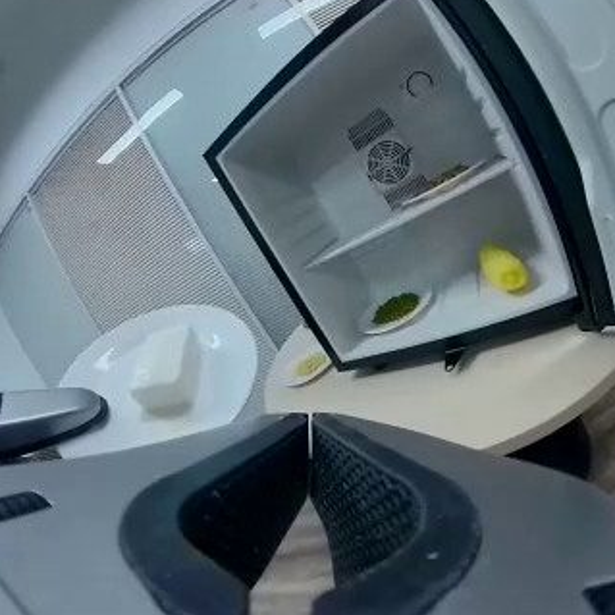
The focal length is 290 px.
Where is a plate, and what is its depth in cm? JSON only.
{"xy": [369, 328], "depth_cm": 50.7}
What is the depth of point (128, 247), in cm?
158.1
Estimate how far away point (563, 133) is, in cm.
18.5
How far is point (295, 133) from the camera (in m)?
0.50
